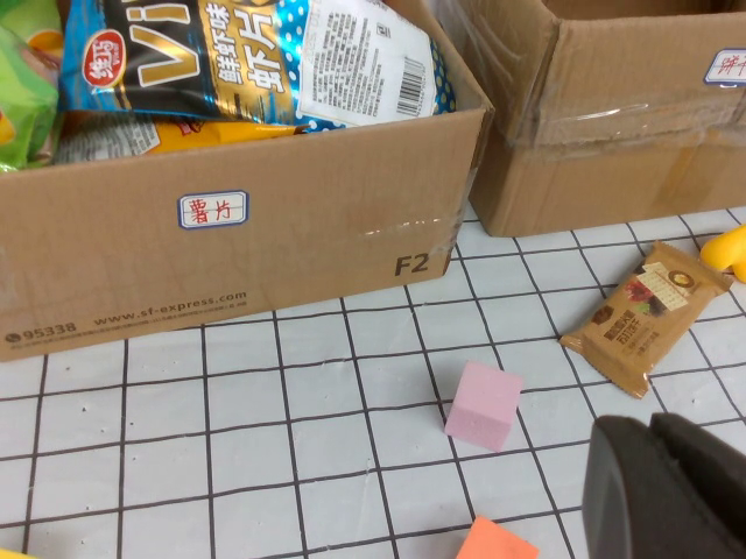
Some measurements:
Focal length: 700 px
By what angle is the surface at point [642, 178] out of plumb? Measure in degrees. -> 6 degrees.
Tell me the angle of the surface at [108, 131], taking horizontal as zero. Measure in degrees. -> 37 degrees.
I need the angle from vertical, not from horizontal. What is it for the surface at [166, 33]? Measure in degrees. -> 55 degrees.
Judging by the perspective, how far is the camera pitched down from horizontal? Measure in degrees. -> 48 degrees.
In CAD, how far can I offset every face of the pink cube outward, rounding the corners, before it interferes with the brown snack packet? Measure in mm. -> 71mm.
